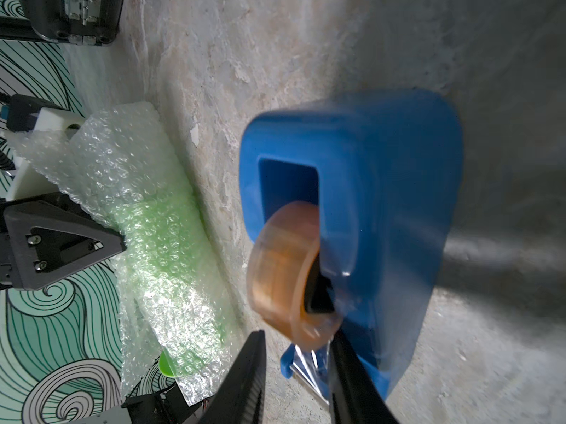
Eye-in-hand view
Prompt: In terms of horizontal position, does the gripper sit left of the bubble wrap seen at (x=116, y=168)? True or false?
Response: False

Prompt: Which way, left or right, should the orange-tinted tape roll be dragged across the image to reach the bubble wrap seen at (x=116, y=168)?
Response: Left

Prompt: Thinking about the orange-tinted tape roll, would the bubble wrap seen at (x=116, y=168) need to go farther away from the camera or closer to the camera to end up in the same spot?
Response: Closer

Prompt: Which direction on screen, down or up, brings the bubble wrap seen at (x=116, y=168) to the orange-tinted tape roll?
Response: Down

